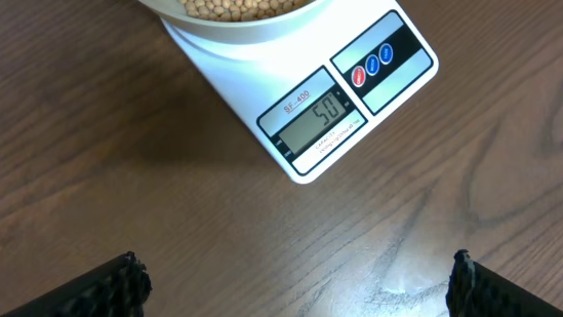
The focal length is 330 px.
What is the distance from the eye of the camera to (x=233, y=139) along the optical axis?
0.875ft

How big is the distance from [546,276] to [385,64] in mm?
219

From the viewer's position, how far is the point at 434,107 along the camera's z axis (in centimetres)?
27.1

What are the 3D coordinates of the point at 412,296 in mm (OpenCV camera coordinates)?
(104, 109, 256)

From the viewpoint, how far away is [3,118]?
0.27 metres

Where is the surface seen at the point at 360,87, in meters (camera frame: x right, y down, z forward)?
(0.061, -0.055, 0.254)

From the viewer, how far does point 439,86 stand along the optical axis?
0.27 m

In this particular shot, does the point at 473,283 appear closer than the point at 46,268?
Yes

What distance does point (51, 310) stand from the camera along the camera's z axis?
0.07 m

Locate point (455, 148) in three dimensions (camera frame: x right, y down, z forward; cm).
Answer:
(14.5, -0.9, 26.8)

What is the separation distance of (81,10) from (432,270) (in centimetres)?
34.9

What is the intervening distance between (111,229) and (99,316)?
0.645 feet

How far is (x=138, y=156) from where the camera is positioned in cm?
26.4

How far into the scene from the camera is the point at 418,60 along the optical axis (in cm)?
25.8

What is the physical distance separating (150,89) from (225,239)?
132mm

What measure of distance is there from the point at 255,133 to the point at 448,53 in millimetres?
179

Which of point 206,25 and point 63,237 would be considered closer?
point 206,25

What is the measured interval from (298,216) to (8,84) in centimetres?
24.7

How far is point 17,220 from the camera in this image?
0.26 metres

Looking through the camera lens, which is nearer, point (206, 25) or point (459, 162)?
point (206, 25)

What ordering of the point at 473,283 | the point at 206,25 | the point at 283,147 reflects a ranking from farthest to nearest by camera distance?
the point at 283,147 → the point at 206,25 → the point at 473,283

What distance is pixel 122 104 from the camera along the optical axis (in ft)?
0.88

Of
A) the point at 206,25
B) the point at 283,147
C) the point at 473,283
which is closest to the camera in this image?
the point at 473,283
